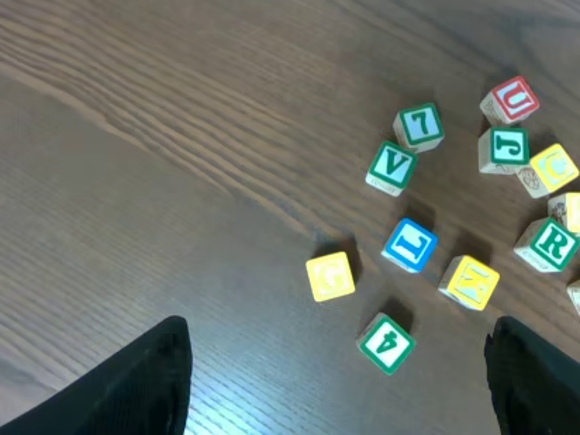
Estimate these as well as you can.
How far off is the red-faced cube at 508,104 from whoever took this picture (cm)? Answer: 36.2 centimeters.
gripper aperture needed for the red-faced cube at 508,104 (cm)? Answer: 3.8 centimeters.
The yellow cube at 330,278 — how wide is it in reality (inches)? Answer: 1.2 inches.
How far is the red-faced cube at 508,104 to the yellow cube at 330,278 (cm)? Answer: 19.5 centimeters.
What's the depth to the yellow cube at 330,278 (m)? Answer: 0.330 meters.
